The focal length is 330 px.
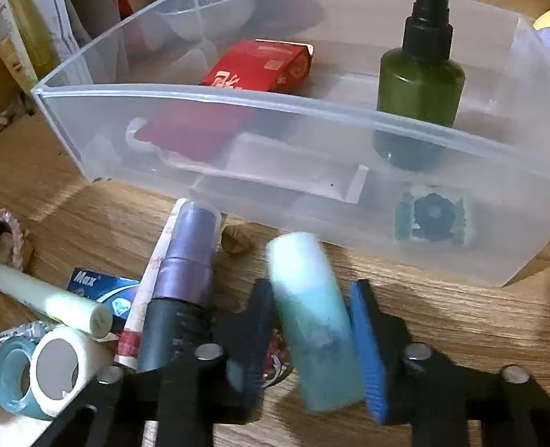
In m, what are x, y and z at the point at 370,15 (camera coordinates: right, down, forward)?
(0.062, -0.142, 0.183)

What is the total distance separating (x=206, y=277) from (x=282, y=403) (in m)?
0.055

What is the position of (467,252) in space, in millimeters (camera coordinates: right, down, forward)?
(72, 12, 108)

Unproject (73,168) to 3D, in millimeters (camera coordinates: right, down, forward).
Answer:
(-155, -39, 215)

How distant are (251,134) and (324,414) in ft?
0.331

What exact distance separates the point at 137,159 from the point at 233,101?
0.086 metres

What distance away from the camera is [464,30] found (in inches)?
6.36

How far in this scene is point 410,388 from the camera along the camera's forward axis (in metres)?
0.066

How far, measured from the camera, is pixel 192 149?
0.417ft

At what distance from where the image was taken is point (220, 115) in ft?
0.333

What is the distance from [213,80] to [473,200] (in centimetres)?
17.9

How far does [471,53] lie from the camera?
0.172 m

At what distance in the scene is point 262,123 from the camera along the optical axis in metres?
0.097

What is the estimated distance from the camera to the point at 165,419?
0.056 meters

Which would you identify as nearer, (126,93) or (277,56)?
(126,93)

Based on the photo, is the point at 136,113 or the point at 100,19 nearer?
the point at 136,113

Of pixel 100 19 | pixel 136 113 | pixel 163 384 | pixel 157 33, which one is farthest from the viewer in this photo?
pixel 100 19

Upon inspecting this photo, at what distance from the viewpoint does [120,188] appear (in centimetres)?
19.1

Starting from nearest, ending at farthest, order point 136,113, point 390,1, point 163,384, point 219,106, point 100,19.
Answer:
1. point 163,384
2. point 219,106
3. point 136,113
4. point 390,1
5. point 100,19

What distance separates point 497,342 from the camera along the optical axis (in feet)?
0.341

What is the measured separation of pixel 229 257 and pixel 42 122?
297mm
